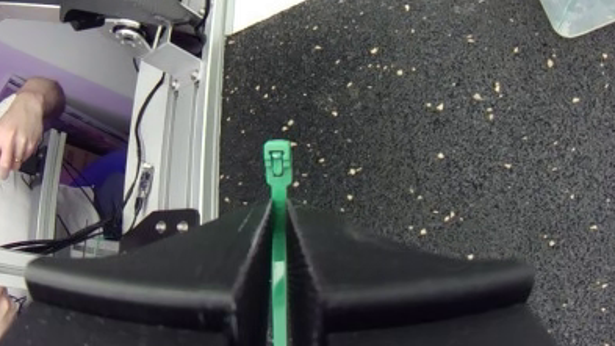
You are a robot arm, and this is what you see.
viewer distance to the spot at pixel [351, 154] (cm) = 31
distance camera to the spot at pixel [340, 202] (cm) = 30
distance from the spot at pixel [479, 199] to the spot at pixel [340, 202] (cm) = 12
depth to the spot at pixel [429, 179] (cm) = 27
